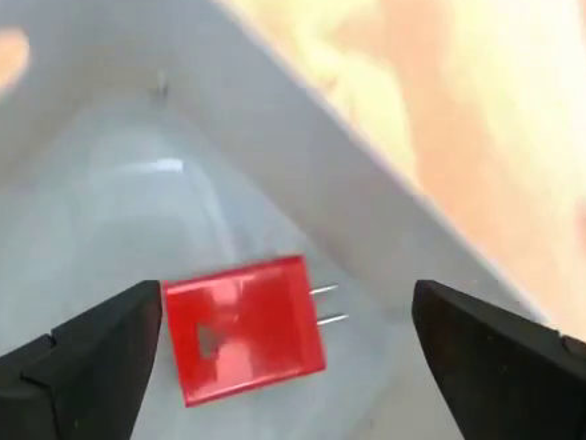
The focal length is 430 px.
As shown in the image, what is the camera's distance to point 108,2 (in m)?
0.184

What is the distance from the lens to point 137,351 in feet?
0.279

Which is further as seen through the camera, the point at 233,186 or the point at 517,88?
the point at 517,88

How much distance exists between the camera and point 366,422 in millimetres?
197

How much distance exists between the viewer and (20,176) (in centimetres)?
16.4

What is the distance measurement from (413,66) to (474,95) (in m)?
0.039

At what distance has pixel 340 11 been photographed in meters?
0.223

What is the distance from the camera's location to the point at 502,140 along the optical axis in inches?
9.73

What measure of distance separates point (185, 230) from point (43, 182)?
2.44 inches

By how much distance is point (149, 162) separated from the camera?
182mm

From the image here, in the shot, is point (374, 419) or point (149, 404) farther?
point (374, 419)

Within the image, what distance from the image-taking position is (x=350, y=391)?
198 millimetres

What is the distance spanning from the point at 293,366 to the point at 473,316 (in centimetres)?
8.9

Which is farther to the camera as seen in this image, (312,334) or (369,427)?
(369,427)

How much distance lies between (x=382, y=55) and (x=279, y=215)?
10.2 cm

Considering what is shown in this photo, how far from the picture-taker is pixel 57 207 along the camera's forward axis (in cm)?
16.7

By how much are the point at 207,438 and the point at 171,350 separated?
4.0 cm

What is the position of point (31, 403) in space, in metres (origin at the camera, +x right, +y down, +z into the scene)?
(-0.033, 0.023, 0.050)

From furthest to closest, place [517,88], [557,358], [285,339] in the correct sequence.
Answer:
[517,88] > [285,339] > [557,358]

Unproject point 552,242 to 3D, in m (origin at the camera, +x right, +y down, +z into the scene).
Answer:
(0.140, 0.012, 0.250)

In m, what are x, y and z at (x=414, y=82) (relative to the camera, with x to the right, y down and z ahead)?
(0.063, -0.072, 0.233)

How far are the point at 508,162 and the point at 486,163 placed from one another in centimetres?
1.4

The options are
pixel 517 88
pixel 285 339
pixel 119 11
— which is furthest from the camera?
pixel 517 88
